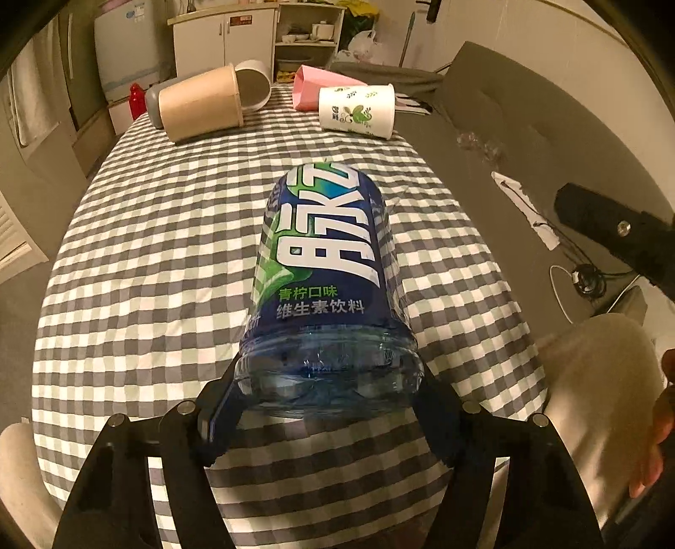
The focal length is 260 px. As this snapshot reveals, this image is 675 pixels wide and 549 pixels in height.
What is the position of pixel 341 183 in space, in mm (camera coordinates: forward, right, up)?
(109, 6, 47)

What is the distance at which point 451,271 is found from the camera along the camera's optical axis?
17.4 centimetres

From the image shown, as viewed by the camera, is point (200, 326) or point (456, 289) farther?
point (456, 289)

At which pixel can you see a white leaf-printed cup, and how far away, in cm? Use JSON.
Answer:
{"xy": [359, 112], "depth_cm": 22.9}

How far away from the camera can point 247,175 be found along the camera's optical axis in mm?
206

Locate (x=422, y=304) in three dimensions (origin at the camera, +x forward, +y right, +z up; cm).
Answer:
(15.8, 6.1, -1.0)

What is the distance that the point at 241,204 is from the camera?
0.185 metres

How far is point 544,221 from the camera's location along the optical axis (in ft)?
1.942

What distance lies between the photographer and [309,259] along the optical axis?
0.284ft

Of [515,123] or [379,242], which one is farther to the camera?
[515,123]

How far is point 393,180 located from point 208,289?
0.608 feet

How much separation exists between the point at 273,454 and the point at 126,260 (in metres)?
0.164

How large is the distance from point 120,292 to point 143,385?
6.9 centimetres

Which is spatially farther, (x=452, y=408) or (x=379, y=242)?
(x=379, y=242)

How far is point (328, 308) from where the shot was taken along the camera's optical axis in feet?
0.251

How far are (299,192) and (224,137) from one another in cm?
21.7

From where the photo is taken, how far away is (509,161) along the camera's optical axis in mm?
679

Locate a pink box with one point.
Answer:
[317, 87]

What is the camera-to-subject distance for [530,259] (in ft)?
1.670

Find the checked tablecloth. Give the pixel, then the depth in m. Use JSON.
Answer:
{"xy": [148, 237], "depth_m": 0.161}

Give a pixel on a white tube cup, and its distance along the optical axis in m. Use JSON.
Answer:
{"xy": [253, 85], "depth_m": 0.265}

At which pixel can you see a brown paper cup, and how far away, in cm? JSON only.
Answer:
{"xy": [203, 108], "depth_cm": 19.9}
